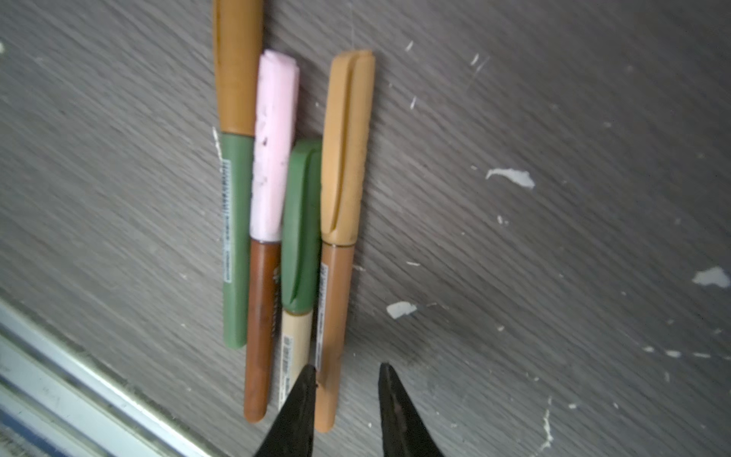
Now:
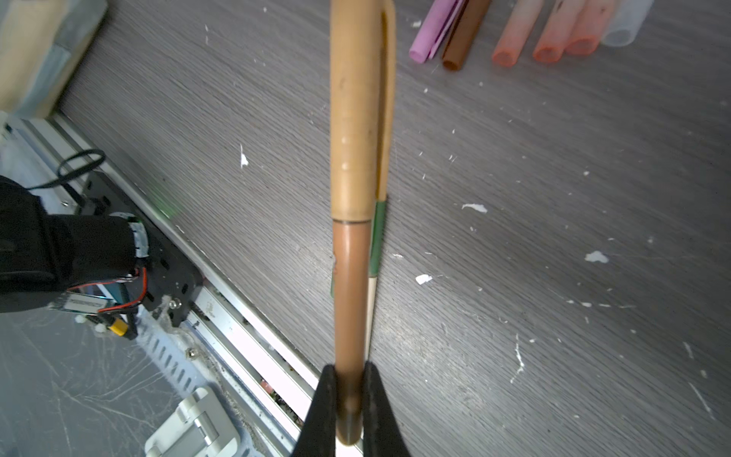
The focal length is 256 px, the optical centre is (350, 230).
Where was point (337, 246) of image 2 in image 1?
moved
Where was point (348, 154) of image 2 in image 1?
moved
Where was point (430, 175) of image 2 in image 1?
[427, 101]
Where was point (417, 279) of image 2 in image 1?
[389, 309]
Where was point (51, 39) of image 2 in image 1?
out of view
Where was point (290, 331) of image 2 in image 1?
[160, 391]
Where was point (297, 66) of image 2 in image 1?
out of view
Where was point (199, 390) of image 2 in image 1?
out of view
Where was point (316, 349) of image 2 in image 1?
[211, 419]
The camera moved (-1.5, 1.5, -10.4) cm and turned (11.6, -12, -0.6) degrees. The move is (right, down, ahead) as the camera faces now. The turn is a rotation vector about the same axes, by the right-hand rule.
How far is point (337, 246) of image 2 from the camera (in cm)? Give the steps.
Match in image 1: it moved, so can't triangulate
Depth ~ 7.5 cm
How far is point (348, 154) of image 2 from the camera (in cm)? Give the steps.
Match in image 1: it moved, so can't triangulate
Depth ~ 6.8 cm
